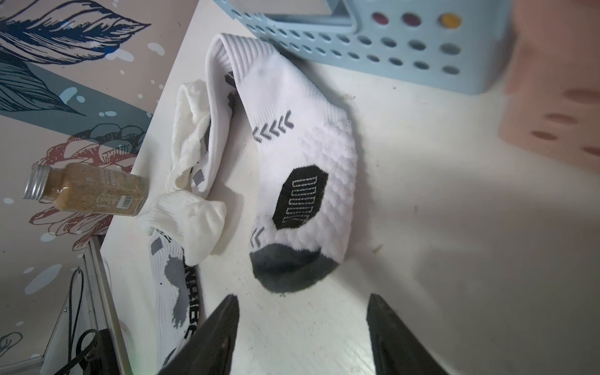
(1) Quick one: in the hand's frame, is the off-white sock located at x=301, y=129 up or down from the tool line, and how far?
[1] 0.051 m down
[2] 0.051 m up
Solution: 2
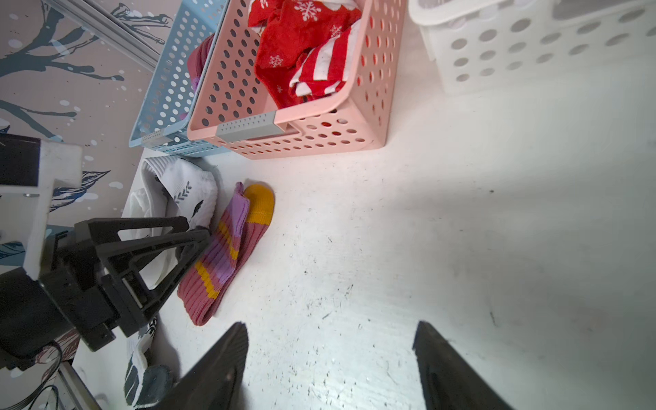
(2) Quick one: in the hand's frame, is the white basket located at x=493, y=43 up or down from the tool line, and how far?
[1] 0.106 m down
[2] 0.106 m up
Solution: 2
